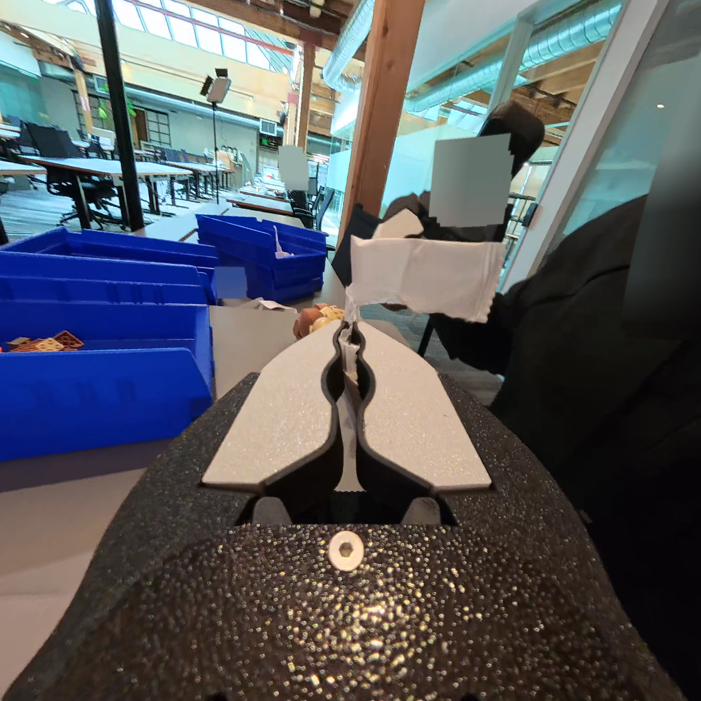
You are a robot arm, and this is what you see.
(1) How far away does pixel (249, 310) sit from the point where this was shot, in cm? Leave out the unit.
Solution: 53.5
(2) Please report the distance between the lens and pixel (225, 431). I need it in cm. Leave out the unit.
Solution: 7.4
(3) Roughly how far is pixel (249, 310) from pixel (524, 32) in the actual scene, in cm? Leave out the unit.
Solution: 325.9
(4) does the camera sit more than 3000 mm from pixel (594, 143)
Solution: no
